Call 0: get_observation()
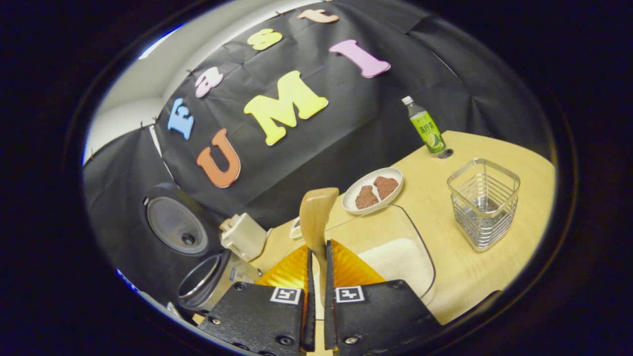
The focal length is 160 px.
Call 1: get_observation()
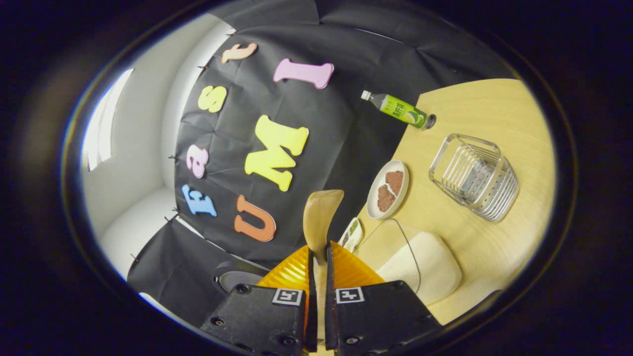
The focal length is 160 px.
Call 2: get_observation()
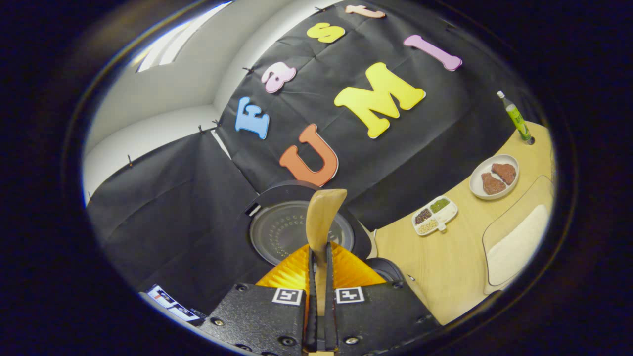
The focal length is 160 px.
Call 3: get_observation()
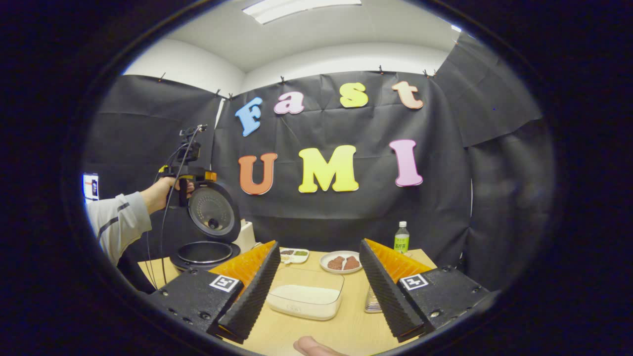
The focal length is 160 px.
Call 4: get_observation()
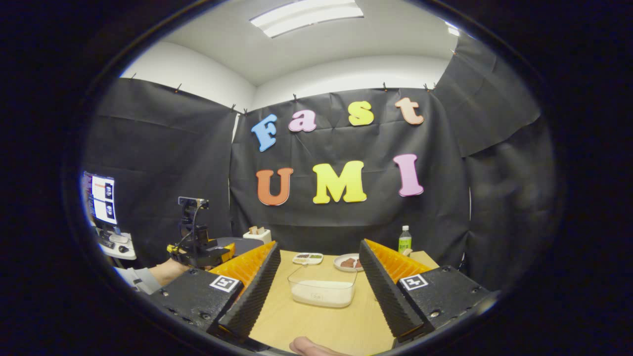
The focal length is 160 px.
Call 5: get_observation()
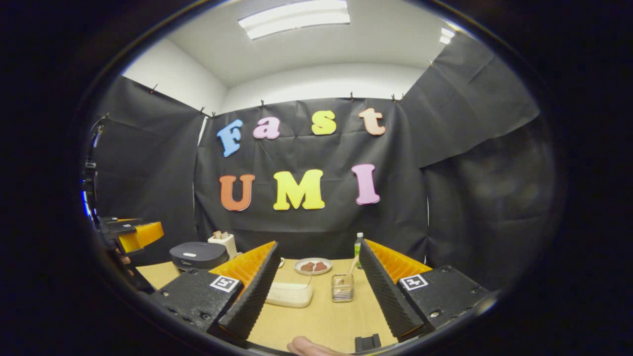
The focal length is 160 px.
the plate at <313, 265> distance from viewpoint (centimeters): 75.9
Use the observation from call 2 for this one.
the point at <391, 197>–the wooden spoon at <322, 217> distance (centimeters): 68.9
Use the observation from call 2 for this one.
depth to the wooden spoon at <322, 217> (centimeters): 12.3
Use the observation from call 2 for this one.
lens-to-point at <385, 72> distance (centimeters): 52.0
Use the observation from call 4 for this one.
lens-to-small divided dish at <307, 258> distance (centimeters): 80.6
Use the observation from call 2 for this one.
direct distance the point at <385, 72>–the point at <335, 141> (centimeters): 48.0
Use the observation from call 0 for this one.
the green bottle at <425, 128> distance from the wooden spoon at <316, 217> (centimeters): 46.4
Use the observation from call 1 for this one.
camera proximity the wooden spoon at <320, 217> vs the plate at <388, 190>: wooden spoon
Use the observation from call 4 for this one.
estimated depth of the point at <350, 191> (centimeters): 103.6
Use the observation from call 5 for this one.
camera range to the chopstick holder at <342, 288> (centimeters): 40.4
